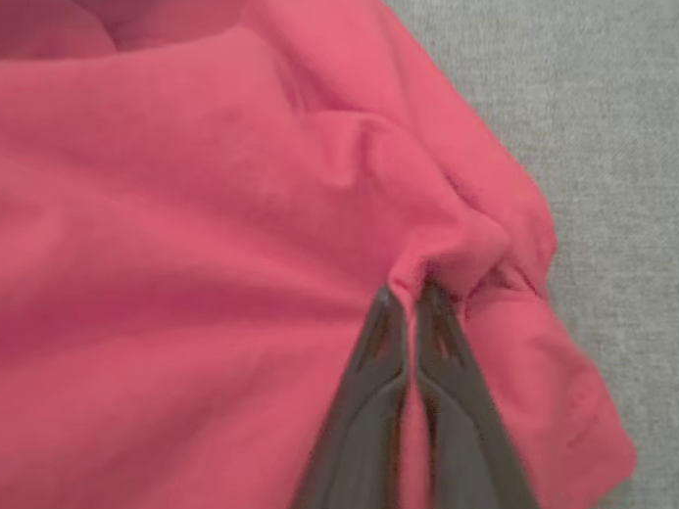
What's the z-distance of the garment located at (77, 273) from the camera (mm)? 97mm
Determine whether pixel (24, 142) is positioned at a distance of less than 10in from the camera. yes
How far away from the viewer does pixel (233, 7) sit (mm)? 145mm
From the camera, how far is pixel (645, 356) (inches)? 4.1in
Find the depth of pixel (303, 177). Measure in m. 0.104m
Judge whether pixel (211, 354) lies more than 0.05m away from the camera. yes
